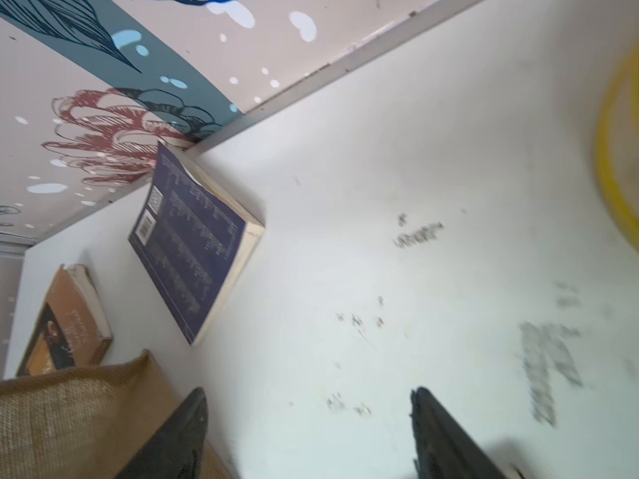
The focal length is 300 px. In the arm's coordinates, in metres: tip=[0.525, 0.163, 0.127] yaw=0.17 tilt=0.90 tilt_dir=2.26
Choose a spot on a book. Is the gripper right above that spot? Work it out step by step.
Book: pixel (194, 237)
Going straight down, the gripper lands at: (405, 367)
Offset right in the image ≈ -0.200 m
Offset up in the image ≈ 0.104 m
Image right, in the arm's axes = (cos(yaw), sin(yaw)) = (cos(0.17), sin(0.17)) = (0.986, 0.169)
Image up, in the arm's axes = (-sin(yaw), cos(yaw)) = (-0.169, 0.986)
Move = offset right × image right + offset up × image up = -0.200 × (0.986, 0.169) + 0.104 × (-0.169, 0.986) = (-0.215, 0.069) m
Goal = tip + move = (0.525, 0.163) + (-0.215, 0.069) = (0.310, 0.232) m
Length of the move = √((-0.215)² + 0.069²) = 0.226 m
Lined up (within 0.02 m)? 0.226 ≥ 0.02, so no
